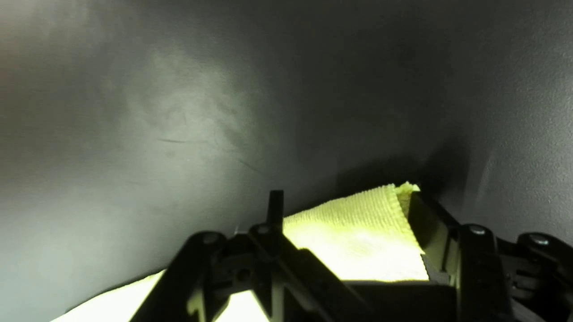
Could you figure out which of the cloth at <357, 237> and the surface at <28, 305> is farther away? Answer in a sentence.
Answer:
Of the cloth at <357, 237> and the surface at <28, 305>, the camera is farther from the surface at <28, 305>.
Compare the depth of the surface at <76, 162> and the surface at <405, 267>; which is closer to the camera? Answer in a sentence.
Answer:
When the surface at <76, 162> and the surface at <405, 267> are compared by distance to the camera, the closer is the surface at <405, 267>.
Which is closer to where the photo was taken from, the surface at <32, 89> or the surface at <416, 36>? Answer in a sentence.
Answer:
Of the two, the surface at <32, 89> and the surface at <416, 36>, the one nearest the camera is the surface at <416, 36>.
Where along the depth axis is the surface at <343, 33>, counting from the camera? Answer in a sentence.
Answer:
The distance between the lens and the surface at <343, 33> is 16.3 cm.
